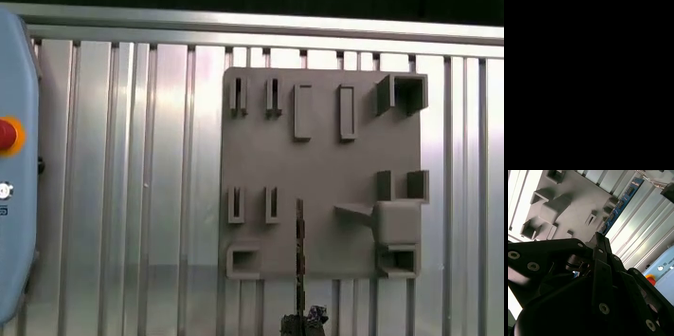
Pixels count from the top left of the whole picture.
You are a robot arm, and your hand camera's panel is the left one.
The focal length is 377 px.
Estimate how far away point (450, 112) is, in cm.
40.6
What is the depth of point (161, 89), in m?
0.389
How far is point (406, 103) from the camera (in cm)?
39.5
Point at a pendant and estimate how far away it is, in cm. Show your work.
Location: (9, 227)
Endpoints: (6, 11), (6, 321)
Span in pixels = 321 − 11 = 310 px
Actual span ≈ 28.4 cm
Distance from the camera = focal length × actual span / span in pixels = 377 × 28.4 / 310 = 34.5 cm
